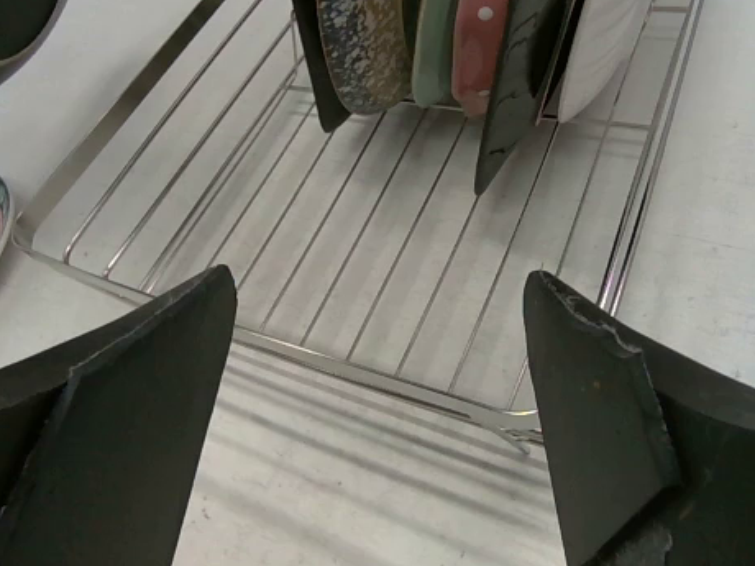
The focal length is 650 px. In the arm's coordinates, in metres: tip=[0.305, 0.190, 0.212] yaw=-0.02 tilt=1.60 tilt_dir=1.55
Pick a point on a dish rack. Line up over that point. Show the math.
Dish rack: pixel (379, 274)
Where the gripper would land: (515, 522)
Gap right in the image ≈ -0.068 m
Gap up in the image ≈ 0.147 m
Image right, in the arm's axes = (cos(yaw), sin(yaw)) = (cos(-0.02), sin(-0.02)) = (1.000, -0.020)
Image up, in the arm's axes = (-sin(yaw), cos(yaw)) = (0.020, 1.000)
Move = gap right × image right + gap up × image up = -0.068 × (1.000, -0.020) + 0.147 × (0.020, 1.000) = (-0.065, 0.148) m
Target = tip + move = (0.305, 0.190) + (-0.065, 0.148) = (0.240, 0.338) m
Length of the move = √((-0.065)² + 0.148²) = 0.162 m
Already lined up (within 0.02 m)? 0.162 ≥ 0.02, so no
